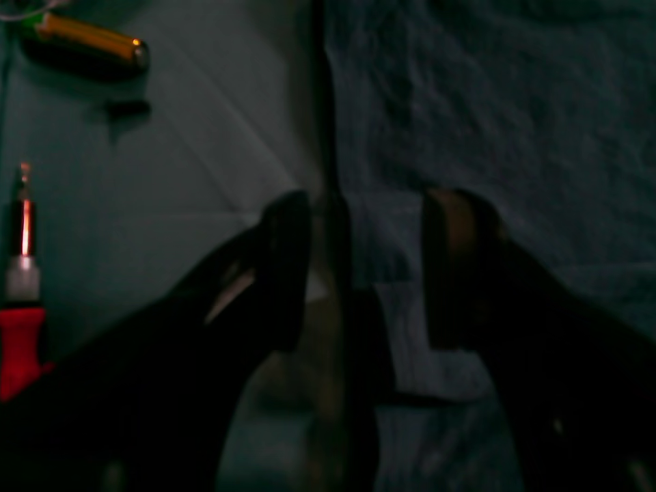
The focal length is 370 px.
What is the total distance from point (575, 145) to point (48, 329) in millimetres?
263

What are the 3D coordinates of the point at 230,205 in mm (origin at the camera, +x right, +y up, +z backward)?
(-43, 18, -178)

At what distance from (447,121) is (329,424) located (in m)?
0.158

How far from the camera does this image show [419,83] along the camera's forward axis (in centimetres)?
18.4

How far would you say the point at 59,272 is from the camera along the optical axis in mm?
174

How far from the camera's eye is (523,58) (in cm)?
18.6

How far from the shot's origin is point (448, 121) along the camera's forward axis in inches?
7.19

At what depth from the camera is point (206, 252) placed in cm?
17.6

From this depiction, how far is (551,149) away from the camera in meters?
0.182

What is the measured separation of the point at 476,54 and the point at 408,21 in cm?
3.9

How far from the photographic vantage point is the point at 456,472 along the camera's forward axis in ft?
0.549

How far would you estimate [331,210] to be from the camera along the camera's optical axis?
0.179 meters

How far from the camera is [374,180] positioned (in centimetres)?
18.0

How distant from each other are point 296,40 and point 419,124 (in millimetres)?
72

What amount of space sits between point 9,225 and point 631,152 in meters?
0.300

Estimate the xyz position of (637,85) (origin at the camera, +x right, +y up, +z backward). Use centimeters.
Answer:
(17.3, 9.1, -18.6)

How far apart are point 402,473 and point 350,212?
0.409 feet

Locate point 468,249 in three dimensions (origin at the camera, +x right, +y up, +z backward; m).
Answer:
(0.031, -0.001, -0.078)
